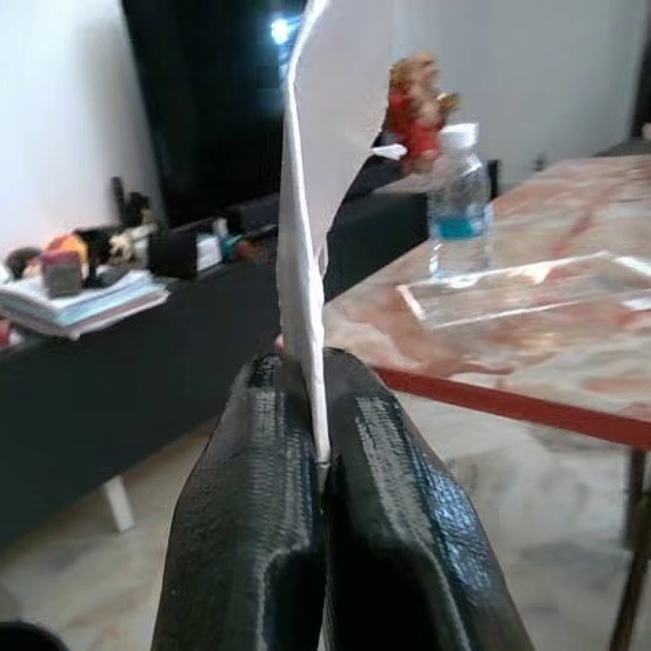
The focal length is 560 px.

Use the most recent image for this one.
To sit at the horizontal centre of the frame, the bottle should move left.
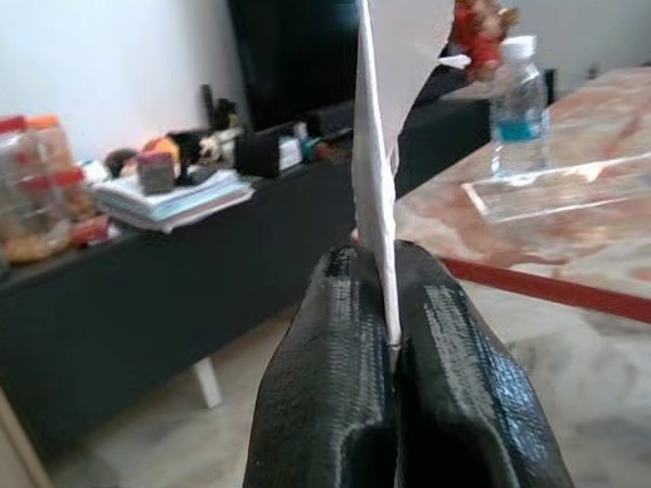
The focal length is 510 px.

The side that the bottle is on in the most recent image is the right.
